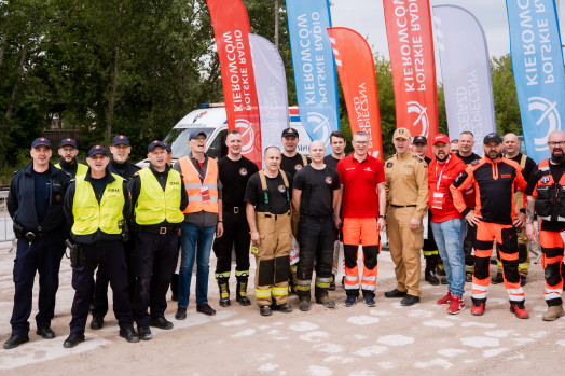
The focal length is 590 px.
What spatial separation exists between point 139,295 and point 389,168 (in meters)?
3.13

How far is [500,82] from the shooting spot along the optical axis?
40.9 metres

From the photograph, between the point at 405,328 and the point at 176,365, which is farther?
the point at 405,328

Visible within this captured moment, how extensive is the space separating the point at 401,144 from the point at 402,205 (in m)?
0.69

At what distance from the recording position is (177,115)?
28151 mm

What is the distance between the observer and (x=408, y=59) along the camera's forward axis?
334 inches

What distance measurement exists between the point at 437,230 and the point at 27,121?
25.2m

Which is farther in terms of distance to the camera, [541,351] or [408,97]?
[408,97]

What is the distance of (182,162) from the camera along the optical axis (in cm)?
639

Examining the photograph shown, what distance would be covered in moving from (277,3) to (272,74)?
58.0ft

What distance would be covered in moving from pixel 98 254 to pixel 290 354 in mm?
1938

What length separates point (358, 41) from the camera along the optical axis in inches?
363

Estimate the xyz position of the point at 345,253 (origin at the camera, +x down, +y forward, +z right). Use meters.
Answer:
(0.74, 6.71, 0.72)

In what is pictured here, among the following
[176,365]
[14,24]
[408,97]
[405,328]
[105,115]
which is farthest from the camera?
[105,115]

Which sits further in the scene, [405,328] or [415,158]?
[415,158]

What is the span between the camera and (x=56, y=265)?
5.66 m

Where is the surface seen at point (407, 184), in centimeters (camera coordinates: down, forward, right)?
(-4, 668, 142)

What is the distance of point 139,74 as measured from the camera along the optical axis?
27.0 meters

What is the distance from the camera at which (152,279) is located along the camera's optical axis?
5942 mm

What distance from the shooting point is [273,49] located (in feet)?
31.5

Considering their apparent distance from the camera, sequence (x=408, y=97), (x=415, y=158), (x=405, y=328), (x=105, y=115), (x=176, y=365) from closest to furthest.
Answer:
(x=176, y=365)
(x=405, y=328)
(x=415, y=158)
(x=408, y=97)
(x=105, y=115)

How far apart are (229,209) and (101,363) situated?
2.30 meters

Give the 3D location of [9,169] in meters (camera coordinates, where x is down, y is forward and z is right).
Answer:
(-0.76, 24.23, -11.26)
